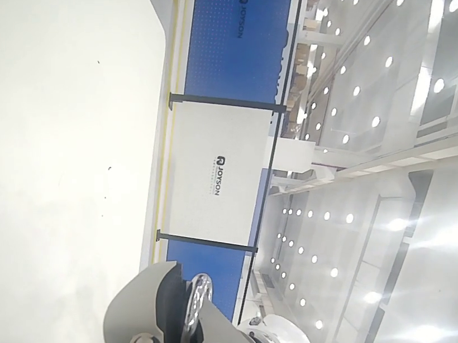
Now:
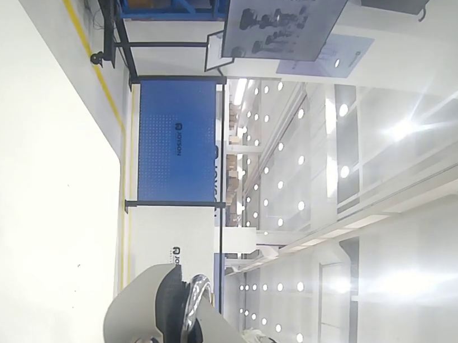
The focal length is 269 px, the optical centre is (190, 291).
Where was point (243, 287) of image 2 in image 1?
[286, 211]
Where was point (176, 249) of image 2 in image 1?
[220, 159]
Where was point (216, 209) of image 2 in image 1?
[274, 114]
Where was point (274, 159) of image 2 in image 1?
[355, 57]
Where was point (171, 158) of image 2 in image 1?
[229, 40]
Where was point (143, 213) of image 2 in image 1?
[189, 111]
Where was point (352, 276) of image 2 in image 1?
[412, 215]
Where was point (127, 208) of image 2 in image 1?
[171, 103]
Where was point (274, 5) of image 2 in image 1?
out of view
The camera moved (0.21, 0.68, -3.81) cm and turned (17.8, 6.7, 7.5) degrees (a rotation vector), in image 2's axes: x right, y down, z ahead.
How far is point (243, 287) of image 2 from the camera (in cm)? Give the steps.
Same point in image 1: (286, 211)
Lens distortion: small
Corrected for the turn = (286, 211) rotated by (-17.8, -6.7, -7.5) degrees = (243, 289)
Shift in y = 289 - 287 = 2 px, too small to triangulate
Depth by eye ≈ 797.6 cm
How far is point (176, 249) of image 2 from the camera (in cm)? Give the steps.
Same point in image 1: (220, 159)
Lens distortion: small
Corrected for the turn = (220, 159) rotated by (-17.8, -6.7, -7.5) degrees = (176, 251)
Shift in y = 251 - 249 = 2 px, too small to triangulate
Depth by eye ≈ 336.3 cm
